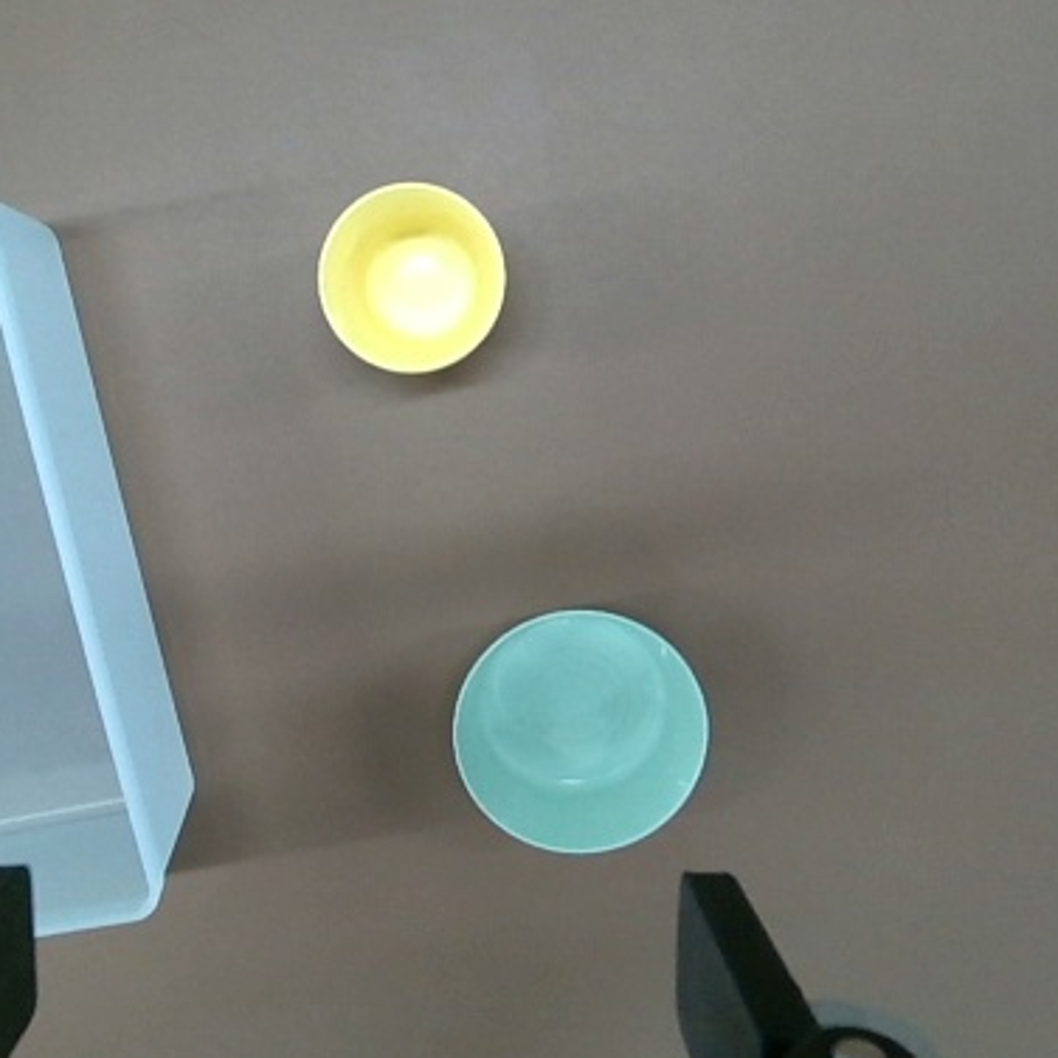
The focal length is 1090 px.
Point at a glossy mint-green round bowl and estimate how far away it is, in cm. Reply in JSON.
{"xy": [581, 718], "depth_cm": 55.9}
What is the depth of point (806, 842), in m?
0.569
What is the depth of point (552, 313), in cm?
52.3
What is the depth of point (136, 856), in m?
0.510
